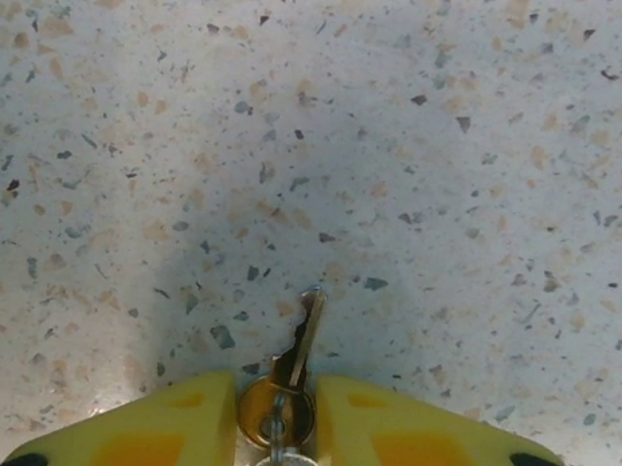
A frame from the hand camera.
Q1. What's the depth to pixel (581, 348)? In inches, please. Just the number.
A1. 3.9

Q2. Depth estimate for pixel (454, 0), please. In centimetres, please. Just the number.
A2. 8.7

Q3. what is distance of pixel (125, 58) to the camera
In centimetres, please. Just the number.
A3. 8.4

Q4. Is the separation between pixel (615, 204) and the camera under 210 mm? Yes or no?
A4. Yes.

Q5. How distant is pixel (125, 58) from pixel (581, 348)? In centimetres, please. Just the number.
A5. 9.4

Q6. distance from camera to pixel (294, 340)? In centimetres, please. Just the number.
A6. 9.4

